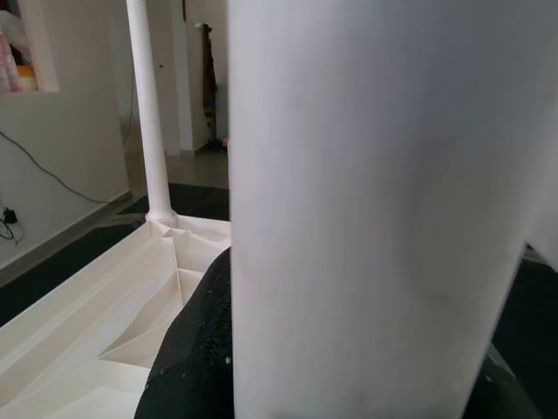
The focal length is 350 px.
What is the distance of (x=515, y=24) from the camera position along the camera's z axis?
0.044 m

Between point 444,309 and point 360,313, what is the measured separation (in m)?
0.013

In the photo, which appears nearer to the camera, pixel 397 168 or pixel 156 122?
pixel 397 168

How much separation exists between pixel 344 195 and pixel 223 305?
0.113 ft

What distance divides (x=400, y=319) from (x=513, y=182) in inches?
1.05

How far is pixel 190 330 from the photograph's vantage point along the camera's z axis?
6.7 cm

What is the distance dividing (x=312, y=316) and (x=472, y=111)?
39 millimetres

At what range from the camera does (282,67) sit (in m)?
0.051

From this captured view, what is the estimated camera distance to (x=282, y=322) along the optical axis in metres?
0.061

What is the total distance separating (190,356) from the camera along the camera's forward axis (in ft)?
0.205

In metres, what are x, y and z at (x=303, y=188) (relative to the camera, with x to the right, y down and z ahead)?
(0.004, -0.003, 0.054)

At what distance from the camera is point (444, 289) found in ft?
0.182

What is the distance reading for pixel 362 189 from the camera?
5.2cm

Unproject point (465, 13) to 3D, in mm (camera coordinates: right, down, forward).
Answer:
(23, -24, 43)

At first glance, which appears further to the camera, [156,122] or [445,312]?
[156,122]

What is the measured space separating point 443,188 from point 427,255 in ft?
0.034

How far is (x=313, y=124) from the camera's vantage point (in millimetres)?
51

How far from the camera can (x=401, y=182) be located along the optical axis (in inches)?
1.99

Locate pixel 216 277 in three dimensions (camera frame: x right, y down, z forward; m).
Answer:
(-0.014, 0.016, 0.078)

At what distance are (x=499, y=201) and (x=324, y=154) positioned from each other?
2.7 cm

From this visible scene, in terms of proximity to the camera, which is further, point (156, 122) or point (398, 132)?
point (156, 122)
